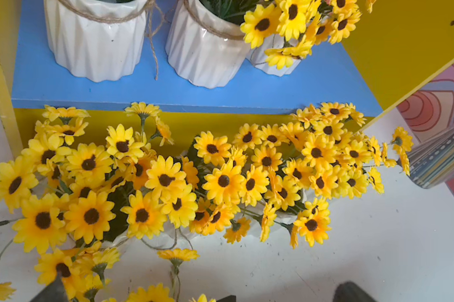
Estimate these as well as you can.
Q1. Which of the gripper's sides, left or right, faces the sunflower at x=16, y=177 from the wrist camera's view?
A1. Left

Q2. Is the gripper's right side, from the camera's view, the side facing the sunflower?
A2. No

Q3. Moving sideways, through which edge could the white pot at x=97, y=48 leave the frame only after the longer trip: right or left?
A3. Right

